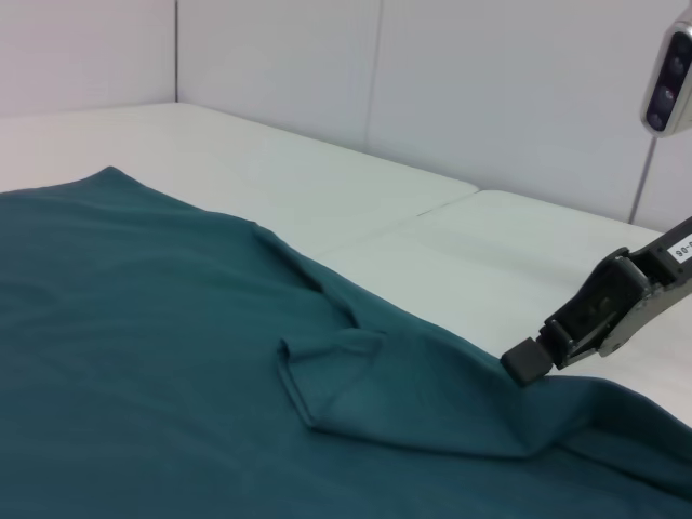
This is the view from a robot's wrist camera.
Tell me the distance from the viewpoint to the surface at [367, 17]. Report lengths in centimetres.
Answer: I'd say 93.6 cm.
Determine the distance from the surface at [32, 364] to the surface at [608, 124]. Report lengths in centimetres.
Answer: Roughly 68.1 cm in a straight line.
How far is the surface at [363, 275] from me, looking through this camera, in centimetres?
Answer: Maybe 56.9 cm.
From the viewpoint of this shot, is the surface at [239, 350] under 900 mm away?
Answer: yep
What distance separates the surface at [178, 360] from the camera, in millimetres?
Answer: It's 410 mm away.
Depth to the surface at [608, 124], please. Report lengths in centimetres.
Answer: It's about 79.3 cm away.
